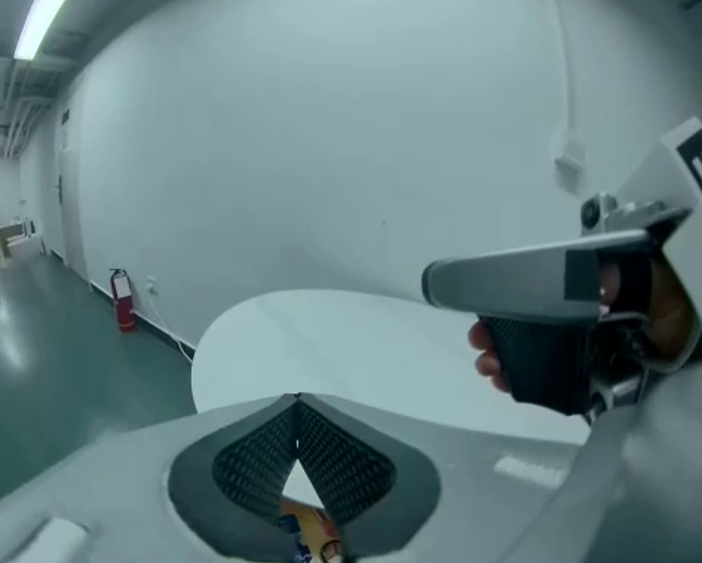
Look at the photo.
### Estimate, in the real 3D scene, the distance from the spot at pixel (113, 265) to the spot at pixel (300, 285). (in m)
1.588 meters.

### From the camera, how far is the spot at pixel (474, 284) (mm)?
106 millimeters.

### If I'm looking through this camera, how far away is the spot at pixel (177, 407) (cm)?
85.5 centimeters.

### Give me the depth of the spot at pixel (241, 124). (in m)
0.681 meters.

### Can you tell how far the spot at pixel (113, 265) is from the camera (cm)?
109.7 centimeters.

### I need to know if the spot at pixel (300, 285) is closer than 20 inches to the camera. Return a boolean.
False

